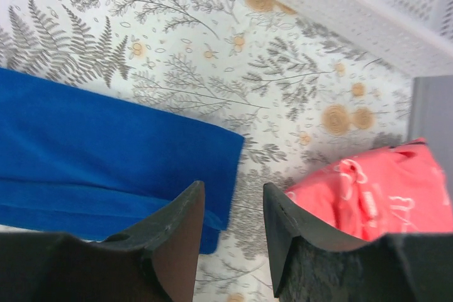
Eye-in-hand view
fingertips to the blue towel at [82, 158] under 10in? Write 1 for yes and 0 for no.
1
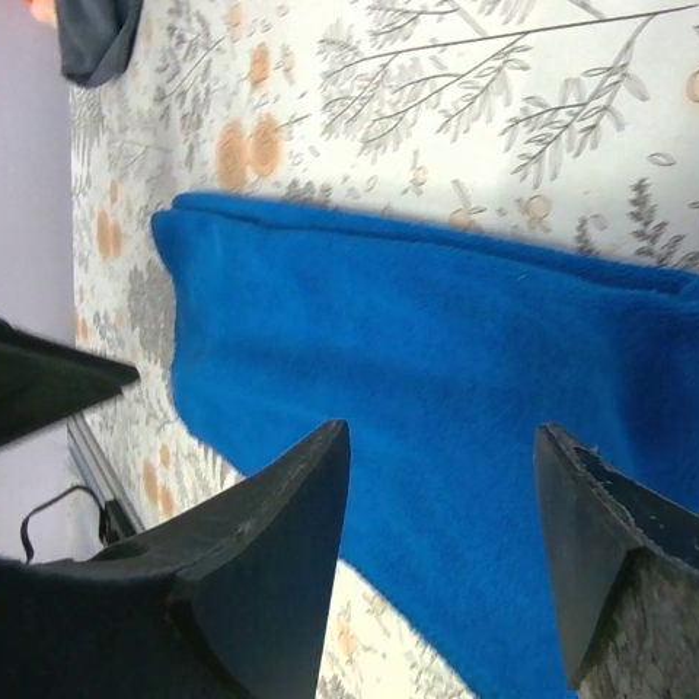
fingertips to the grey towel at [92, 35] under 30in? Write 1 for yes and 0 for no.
1
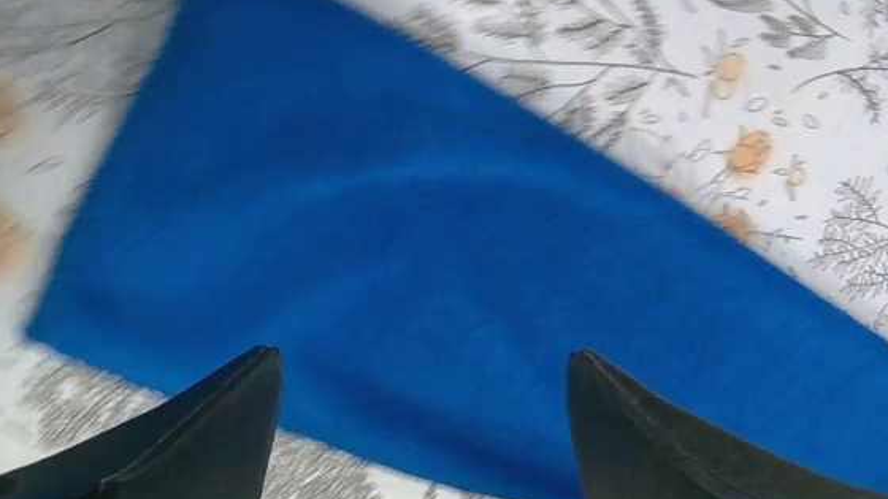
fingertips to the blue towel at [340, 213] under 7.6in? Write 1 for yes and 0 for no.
1
